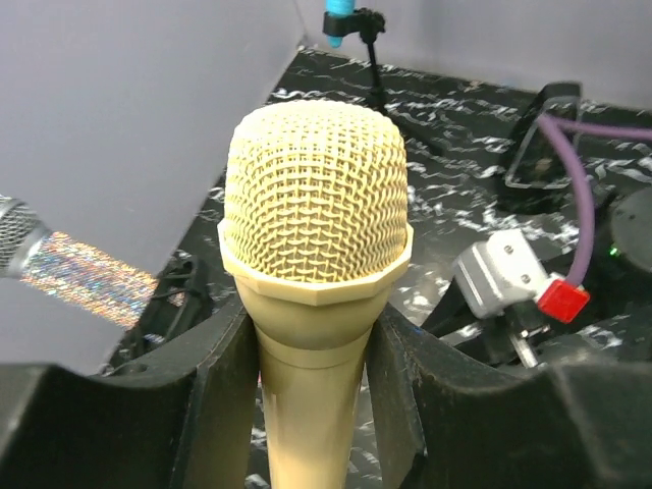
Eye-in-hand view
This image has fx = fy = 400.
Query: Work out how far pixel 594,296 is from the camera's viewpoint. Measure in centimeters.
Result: I'd estimate 27.8 centimeters.
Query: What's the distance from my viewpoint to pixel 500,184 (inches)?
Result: 25.2 inches from the camera.
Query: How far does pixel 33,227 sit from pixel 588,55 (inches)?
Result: Around 30.0 inches, point to point.
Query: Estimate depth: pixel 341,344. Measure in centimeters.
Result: Around 11.1 centimeters.
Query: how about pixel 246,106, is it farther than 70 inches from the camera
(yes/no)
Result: no
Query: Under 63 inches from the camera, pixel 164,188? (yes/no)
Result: yes
